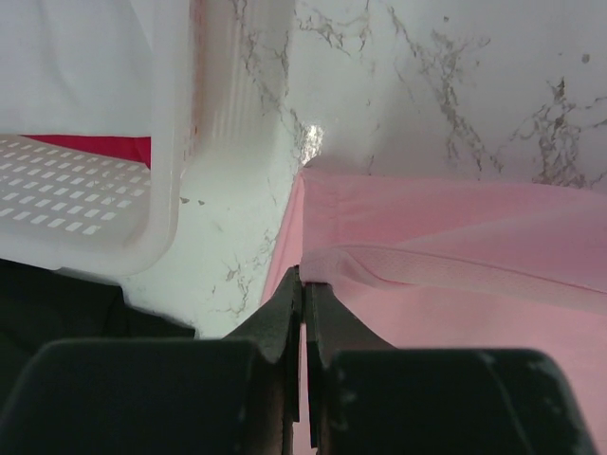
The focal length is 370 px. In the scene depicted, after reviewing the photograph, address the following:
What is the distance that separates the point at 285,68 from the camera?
234 mm

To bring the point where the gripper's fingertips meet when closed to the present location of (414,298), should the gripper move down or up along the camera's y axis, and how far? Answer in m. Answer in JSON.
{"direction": "down", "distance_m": 0.031}

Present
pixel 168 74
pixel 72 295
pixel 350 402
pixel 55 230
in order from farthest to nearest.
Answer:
1. pixel 72 295
2. pixel 55 230
3. pixel 168 74
4. pixel 350 402

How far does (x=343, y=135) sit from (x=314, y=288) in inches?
5.96

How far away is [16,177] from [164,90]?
5.72 inches

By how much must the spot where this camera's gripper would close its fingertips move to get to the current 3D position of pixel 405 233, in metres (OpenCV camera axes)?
(0.061, -0.016, 0.080)

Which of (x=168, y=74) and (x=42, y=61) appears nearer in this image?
(x=168, y=74)

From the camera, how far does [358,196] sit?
237 millimetres

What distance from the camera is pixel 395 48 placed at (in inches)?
8.63

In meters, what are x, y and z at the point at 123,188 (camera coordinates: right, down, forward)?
(-0.115, -0.025, 0.229)

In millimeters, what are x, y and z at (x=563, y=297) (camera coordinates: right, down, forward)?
(115, 31, 166)

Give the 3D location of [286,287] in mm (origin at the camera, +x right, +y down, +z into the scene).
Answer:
(-7, 18, 115)

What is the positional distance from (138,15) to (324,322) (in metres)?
0.188

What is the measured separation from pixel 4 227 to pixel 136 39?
11.9cm

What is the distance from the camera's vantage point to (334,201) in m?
0.233

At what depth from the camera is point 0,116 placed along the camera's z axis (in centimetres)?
22.1

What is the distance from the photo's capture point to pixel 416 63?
220 millimetres

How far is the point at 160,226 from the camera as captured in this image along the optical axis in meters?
0.166

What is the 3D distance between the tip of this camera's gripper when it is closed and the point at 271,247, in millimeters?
131

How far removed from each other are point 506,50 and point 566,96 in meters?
0.044

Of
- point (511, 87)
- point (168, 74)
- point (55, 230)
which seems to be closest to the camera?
point (168, 74)

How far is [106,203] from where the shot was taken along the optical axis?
21.3 cm

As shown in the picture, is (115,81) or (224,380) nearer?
(224,380)

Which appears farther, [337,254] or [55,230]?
[55,230]

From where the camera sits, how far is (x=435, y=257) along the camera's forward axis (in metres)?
0.157

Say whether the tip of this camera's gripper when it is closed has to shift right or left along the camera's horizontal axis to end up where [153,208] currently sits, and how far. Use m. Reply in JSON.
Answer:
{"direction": "left", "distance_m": 0.067}

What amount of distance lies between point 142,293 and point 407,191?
23.1cm
